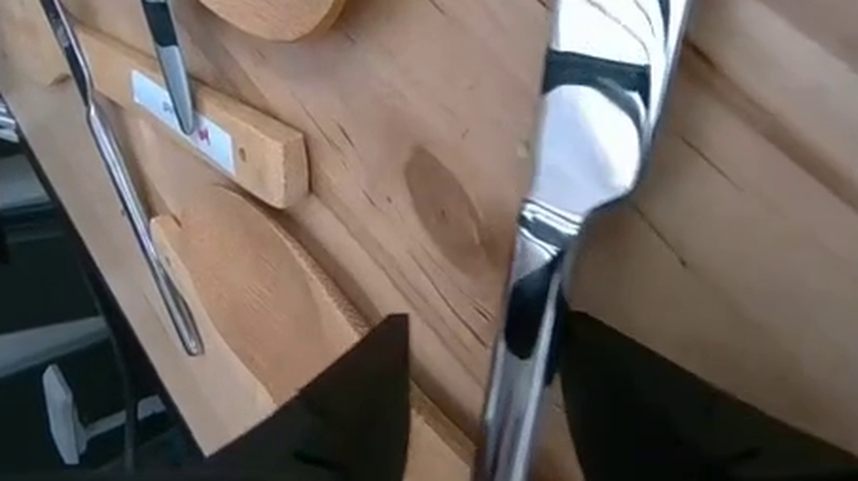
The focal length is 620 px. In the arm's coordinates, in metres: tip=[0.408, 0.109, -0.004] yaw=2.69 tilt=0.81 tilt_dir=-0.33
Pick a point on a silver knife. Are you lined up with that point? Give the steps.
Silver knife: pixel (588, 173)
Where the gripper would land, going straight down: (496, 334)
Error right in the picture ≈ 0.020 m
Error up in the picture ≈ 0.037 m
Picture right, in the arm's axes = (cos(yaw), sin(yaw)) = (cos(2.69), sin(2.69)) = (-0.900, 0.436)
Picture up, in the arm's axes = (-sin(yaw), cos(yaw)) = (-0.436, -0.900)
Move = error right × picture right + error up × picture up = 0.020 × (-0.900, 0.436) + 0.037 × (-0.436, -0.900) = (-0.034, -0.025) m
Target = tip + move = (0.408, 0.109) + (-0.034, -0.025) = (0.374, 0.084) m
Length of the move = √((-0.034)² + (-0.025)²) = 0.042 m
Lined up (within 0.02 m)? 0.042 ≥ 0.02, so no
